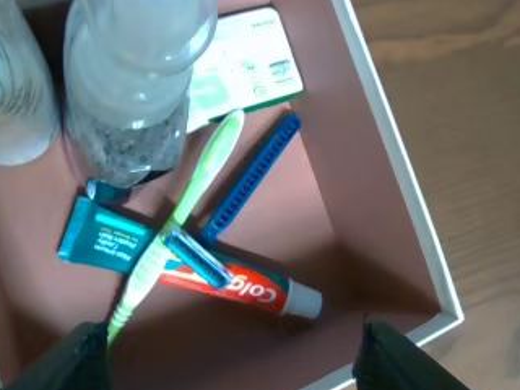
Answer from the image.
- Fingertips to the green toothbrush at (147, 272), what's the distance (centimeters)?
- 18.1 centimetres.
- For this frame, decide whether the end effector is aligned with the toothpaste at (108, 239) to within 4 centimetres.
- No.
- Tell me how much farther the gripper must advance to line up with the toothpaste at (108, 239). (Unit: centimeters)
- 15.8 centimetres.
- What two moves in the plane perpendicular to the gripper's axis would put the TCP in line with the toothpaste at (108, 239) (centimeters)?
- Left: 5.8 centimetres, then down: 8.5 centimetres.
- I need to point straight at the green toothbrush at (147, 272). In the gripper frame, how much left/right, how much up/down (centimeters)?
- Left: 3.8 centimetres, then down: 9.8 centimetres.
